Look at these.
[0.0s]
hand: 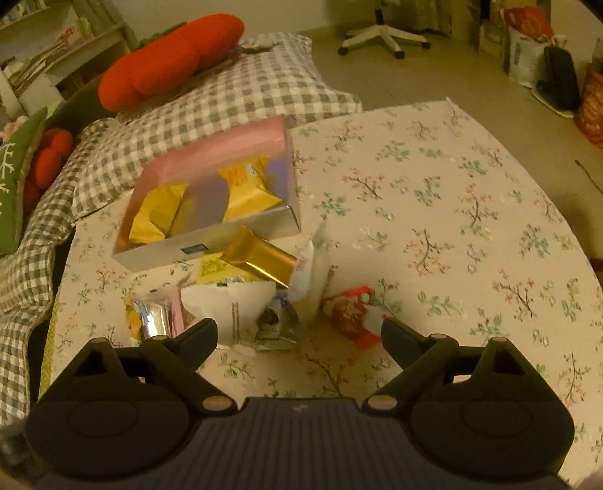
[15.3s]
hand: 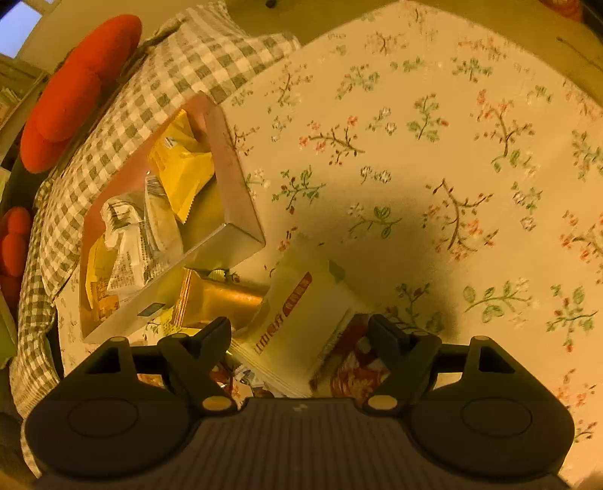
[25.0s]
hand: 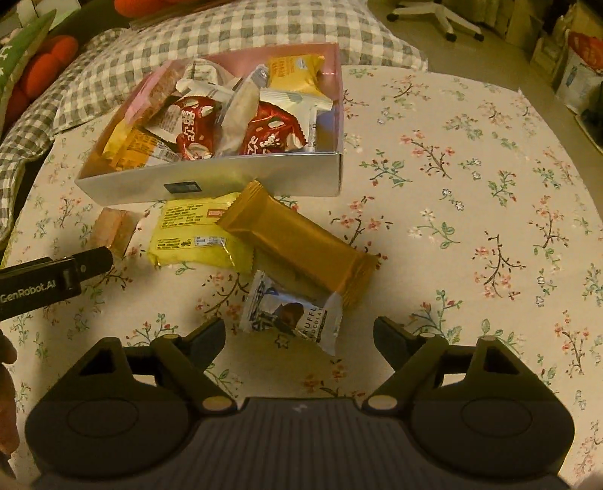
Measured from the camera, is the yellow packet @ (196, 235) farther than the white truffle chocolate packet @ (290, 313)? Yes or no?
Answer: Yes
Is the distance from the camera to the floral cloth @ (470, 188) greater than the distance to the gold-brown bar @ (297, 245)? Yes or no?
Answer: Yes
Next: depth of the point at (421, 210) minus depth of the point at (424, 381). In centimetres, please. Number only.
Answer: 13.3
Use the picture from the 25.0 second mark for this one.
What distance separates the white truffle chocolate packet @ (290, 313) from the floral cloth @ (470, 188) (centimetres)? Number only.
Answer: 18.4
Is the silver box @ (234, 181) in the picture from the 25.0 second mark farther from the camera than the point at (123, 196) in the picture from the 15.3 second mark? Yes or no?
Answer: No
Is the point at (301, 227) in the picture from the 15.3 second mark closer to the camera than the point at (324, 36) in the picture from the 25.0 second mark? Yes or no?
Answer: Yes
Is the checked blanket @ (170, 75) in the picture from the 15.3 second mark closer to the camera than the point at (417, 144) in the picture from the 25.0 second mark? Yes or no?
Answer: No
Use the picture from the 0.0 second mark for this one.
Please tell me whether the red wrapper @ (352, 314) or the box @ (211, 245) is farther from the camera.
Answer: box
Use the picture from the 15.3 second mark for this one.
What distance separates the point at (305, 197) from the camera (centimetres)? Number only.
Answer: 20.6
